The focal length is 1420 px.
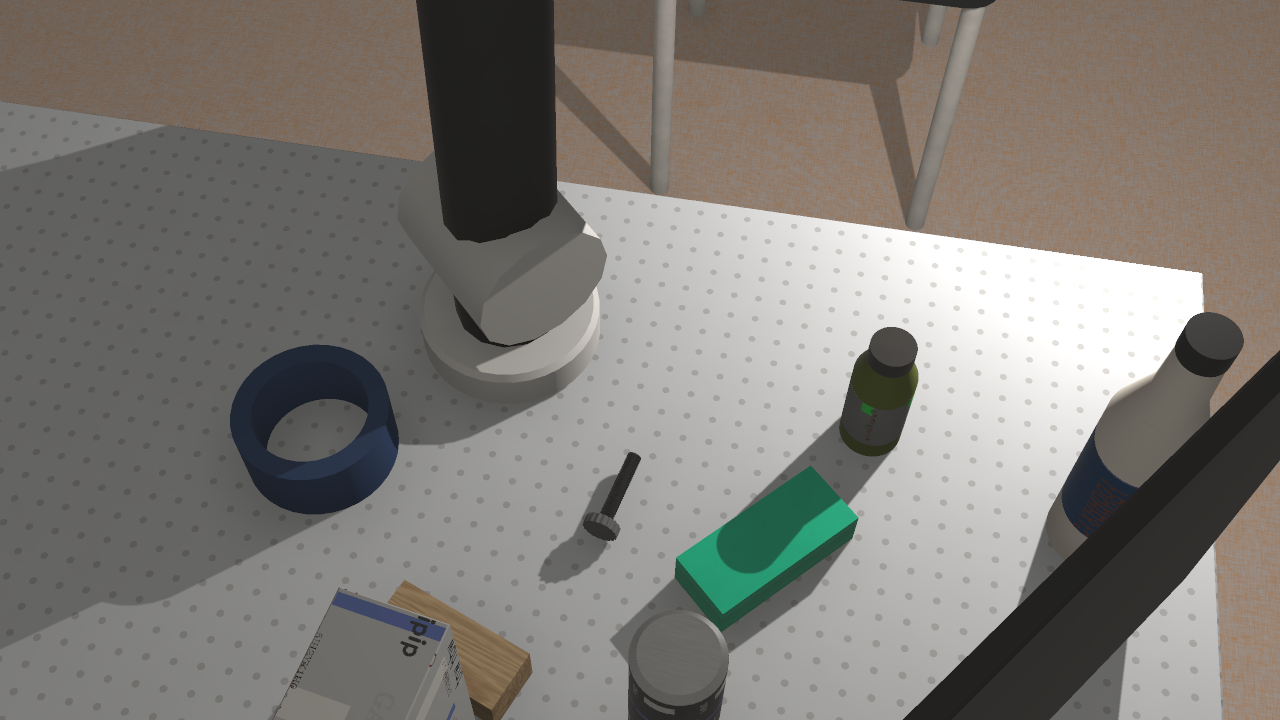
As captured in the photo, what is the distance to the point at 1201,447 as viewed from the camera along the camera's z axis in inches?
15.09

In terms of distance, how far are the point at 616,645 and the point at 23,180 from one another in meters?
0.591

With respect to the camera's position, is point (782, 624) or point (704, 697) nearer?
point (704, 697)

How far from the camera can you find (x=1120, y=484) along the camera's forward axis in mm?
828

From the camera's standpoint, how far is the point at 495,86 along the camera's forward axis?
76.0cm

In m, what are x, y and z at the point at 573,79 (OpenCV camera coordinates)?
(-0.105, -0.442, 2.234)

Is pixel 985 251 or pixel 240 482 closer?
pixel 240 482

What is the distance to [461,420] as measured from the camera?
976mm

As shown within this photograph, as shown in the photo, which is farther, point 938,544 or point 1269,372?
point 938,544

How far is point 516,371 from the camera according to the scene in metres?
0.956

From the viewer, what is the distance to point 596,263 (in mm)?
916

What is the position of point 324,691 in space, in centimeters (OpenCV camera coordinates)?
(-15.2, 16.0, 68.5)

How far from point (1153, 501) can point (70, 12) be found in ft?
7.490

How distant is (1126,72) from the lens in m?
2.253

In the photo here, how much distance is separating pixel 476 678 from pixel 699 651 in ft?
0.542

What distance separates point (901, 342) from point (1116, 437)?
0.476ft

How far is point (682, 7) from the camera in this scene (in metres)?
2.324

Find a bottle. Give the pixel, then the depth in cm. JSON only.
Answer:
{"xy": [880, 393], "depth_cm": 90.0}
